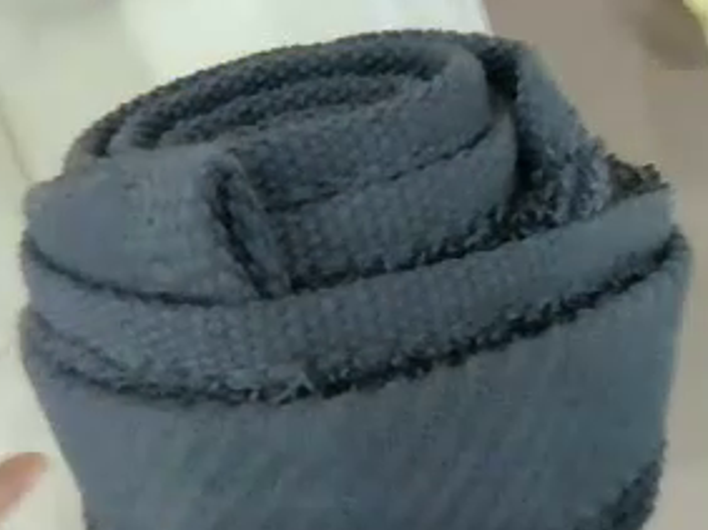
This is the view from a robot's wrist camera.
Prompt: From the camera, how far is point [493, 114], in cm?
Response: The camera is 8.4 cm from point [493, 114].

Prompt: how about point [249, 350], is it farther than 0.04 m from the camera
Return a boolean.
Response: True

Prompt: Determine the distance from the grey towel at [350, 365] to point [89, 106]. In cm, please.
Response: The distance is about 32.3 cm.

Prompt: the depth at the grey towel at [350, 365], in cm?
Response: Around 7.3 cm.

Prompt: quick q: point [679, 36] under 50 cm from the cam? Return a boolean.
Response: True

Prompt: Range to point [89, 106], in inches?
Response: About 14.5 in.

